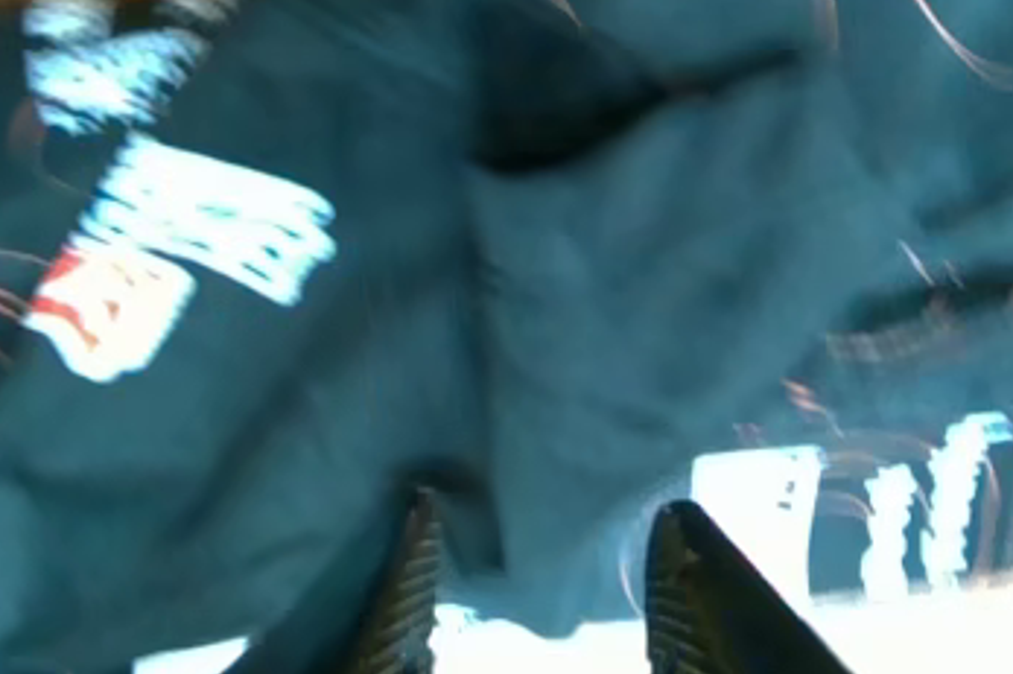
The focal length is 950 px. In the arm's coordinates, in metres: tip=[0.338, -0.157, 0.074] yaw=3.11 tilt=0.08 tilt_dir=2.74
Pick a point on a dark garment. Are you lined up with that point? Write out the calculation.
Dark garment: pixel (550, 246)
Where the gripper would land: (514, 227)
Offset right in the image ≈ 0.006 m
Offset up in the image ≈ -0.003 m
Image right, in the arm's axes = (cos(yaw), sin(yaw)) = (cos(3.11), sin(3.11)) = (-1.000, 0.032)
Image up, in the arm's axes = (-sin(yaw), cos(yaw)) = (-0.032, -1.000)
Move = offset right * image right + offset up * image up = 0.006 * (-1.000, 0.032) + (-0.003) * (-0.032, -1.000) = (-0.006, 0.003) m
Goal = tip + move = (0.338, -0.157) + (-0.006, 0.003) = (0.332, -0.154) m
Distance to move = sqrt((-0.006)^2 + 0.003^2) = 0.007 m
Lined up (within 0.02 m)? 0.007 < 0.02, so yes
